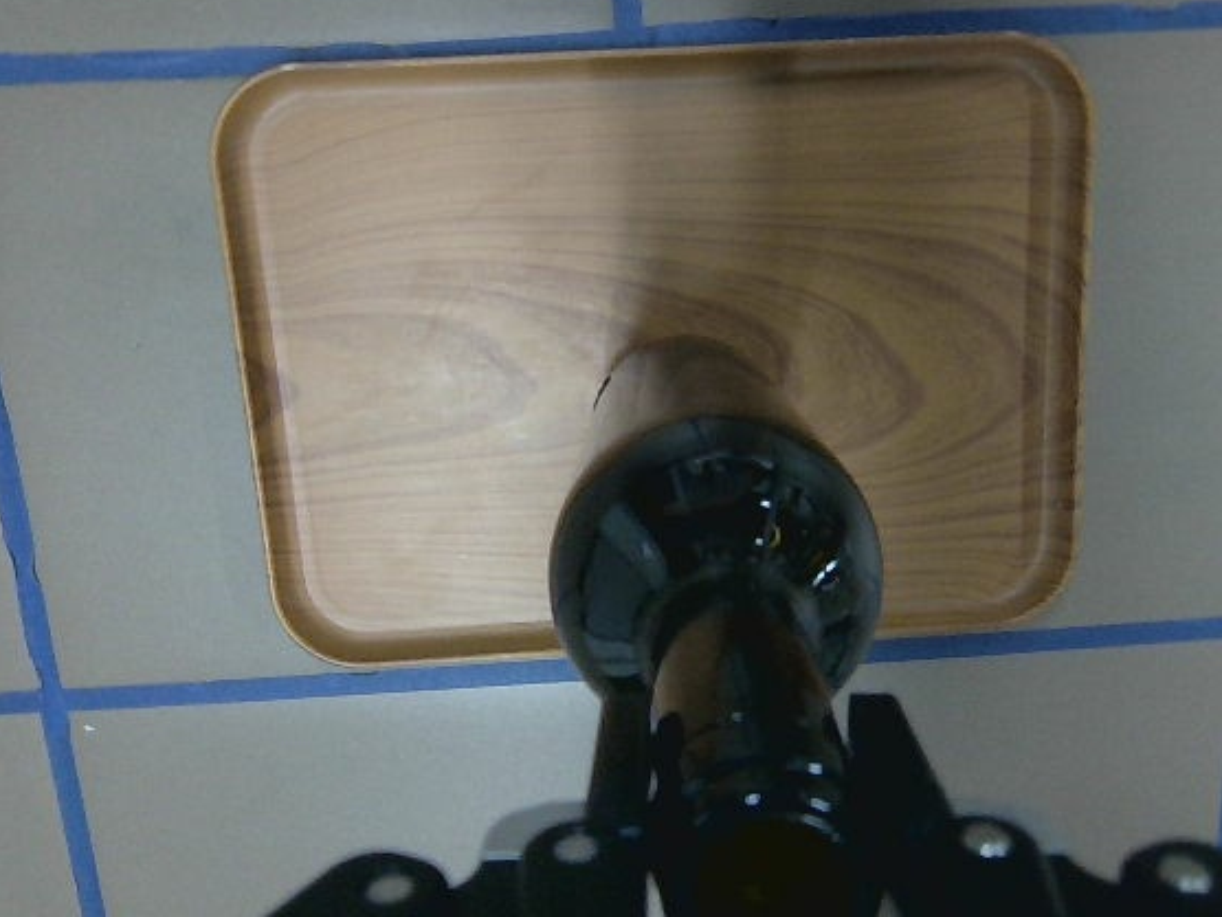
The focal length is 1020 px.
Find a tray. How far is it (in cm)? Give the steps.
Location: (456, 234)
Endpoints: (243, 369), (1079, 330)
Size in the image = √((1079 − 243)² + (369 − 330)²) = 837 px
Physical size ≈ 31.2 cm
Distance = focal length × physical size ÷ size in the image = 1020 × 31.2 ÷ 837 = 38.0 cm
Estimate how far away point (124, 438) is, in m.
0.377
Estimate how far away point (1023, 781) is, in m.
0.427
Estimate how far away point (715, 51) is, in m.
0.356
